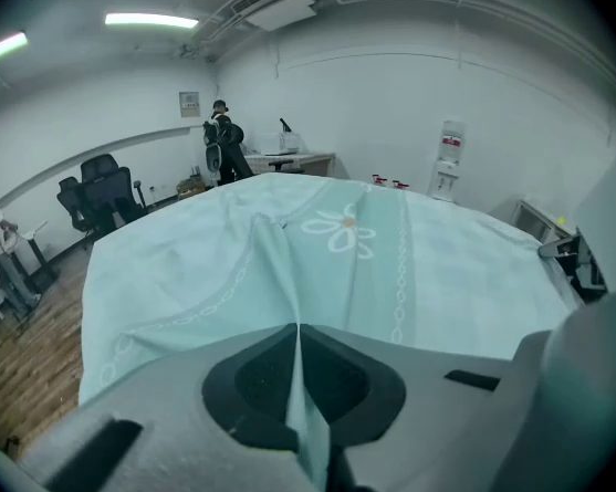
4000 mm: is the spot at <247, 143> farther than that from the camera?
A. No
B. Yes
A. No
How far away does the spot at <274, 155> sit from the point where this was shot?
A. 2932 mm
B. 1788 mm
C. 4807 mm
B. 1788 mm
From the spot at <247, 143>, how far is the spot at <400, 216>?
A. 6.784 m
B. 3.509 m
B. 3.509 m
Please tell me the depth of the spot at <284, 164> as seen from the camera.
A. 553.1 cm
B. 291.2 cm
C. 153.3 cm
C. 153.3 cm
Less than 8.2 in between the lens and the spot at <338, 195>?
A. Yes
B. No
B. No
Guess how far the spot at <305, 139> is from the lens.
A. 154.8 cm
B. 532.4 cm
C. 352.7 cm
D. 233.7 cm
D. 233.7 cm
